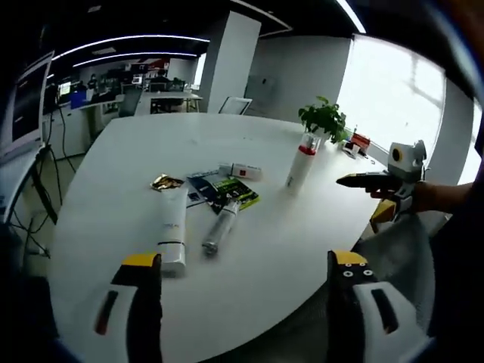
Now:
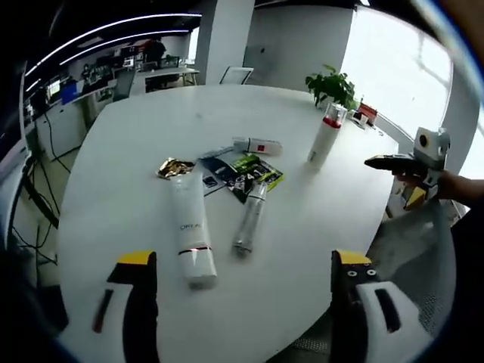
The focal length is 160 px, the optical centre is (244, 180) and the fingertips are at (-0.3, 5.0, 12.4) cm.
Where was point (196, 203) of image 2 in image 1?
[179, 212]
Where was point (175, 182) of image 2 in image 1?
[165, 194]
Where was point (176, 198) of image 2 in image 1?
[163, 206]
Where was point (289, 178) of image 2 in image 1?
[265, 199]
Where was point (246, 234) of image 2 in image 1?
[215, 238]
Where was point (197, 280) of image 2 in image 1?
[168, 268]
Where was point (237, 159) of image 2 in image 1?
[220, 181]
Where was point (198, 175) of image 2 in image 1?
[184, 190]
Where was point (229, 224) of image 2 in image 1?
[204, 231]
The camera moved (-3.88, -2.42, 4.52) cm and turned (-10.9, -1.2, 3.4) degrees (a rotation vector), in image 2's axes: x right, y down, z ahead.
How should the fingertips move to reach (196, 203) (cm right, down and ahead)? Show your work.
In image 1: (179, 212)
Lens distortion: too large to triangulate
Depth by eye ≈ 22.4 cm
Right of the camera ≈ -7.0 cm
Down from the camera ≈ 3.3 cm
From the fingertips = (right, down, depth) − fingertips = (-7.0, 3.3, 22.4) − (-0.3, 5.0, 12.4) = (-6.7, -1.7, 10.0) cm
Would the fingertips close on that exact spot? no
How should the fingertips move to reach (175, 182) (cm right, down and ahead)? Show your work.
In image 1: (165, 194)
Lens distortion: too large to triangulate
Depth by eye ≈ 26.4 cm
Right of the camera ≈ -12.2 cm
Down from the camera ≈ 0.3 cm
From the fingertips = (right, down, depth) − fingertips = (-12.2, 0.3, 26.4) − (-0.3, 5.0, 12.4) = (-11.9, -4.7, 14.0) cm
Would the fingertips close on that exact spot? no
